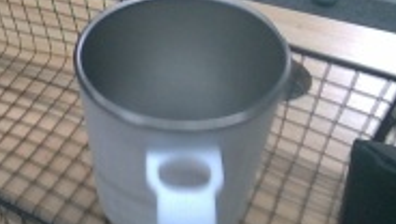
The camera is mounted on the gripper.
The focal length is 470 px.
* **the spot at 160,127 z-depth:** 16.8 cm.
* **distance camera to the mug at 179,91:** 25.0 cm.
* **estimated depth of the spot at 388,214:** 8.8 cm.
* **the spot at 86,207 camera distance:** 25.4 cm.
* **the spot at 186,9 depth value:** 22.8 cm.
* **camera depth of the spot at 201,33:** 23.4 cm.
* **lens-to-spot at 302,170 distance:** 28.7 cm.
